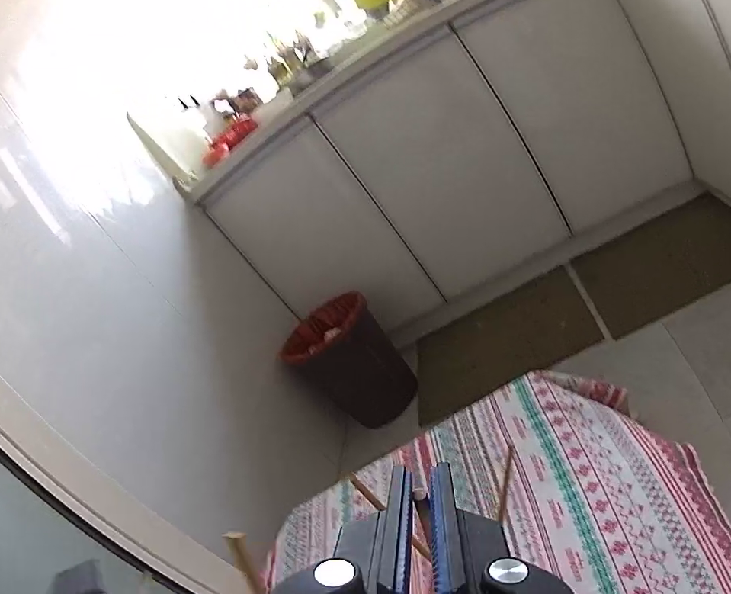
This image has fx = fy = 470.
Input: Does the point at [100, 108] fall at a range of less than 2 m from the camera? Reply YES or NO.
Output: YES
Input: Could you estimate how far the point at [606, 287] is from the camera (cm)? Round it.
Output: 105
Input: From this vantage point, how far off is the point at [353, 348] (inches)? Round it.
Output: 44
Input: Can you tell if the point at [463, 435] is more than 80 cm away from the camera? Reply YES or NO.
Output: NO
